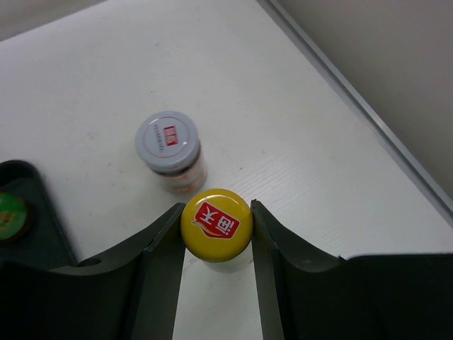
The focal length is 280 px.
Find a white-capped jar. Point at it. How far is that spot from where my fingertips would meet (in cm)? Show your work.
Where the fingertips would meet: pixel (218, 208), depth: about 14.9 cm
White-capped jar: pixel (167, 142), depth: about 26.8 cm
Forward = object depth - fingertip depth = 26.8 - 14.9 = 11.9 cm
Right of the fingertips: about -5.3 cm
Down from the fingertips: about -4.8 cm
Straight-line distance = sqrt(forward^2 + right^2 + down^2) = sqrt(11.9^2 + (-5.3)^2 + (-4.8)^2) = 13.9 cm
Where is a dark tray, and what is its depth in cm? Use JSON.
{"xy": [43, 248], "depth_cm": 32.7}
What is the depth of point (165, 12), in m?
0.468
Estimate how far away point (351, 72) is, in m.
0.432
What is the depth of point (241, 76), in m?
0.414
